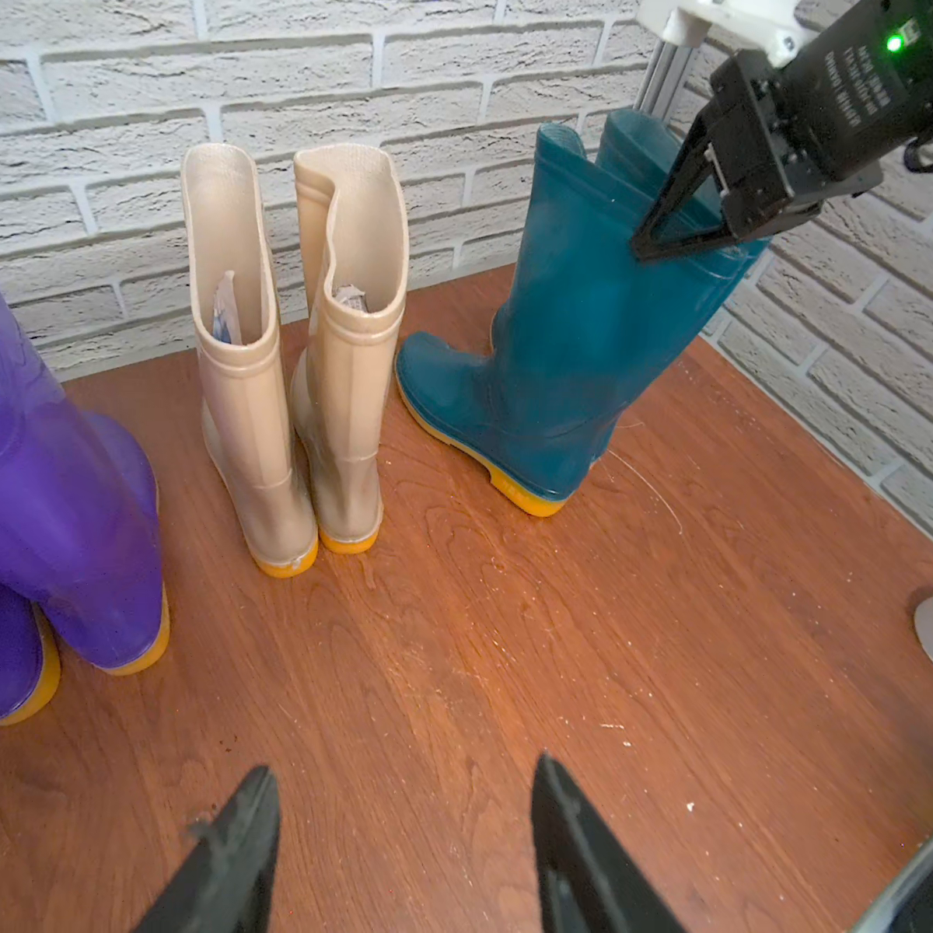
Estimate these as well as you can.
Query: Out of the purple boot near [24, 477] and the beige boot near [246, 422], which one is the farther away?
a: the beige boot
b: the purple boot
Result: a
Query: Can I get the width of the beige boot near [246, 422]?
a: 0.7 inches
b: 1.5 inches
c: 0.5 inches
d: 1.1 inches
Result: b
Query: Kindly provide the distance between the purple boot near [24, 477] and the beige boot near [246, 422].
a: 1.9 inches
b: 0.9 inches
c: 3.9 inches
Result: c
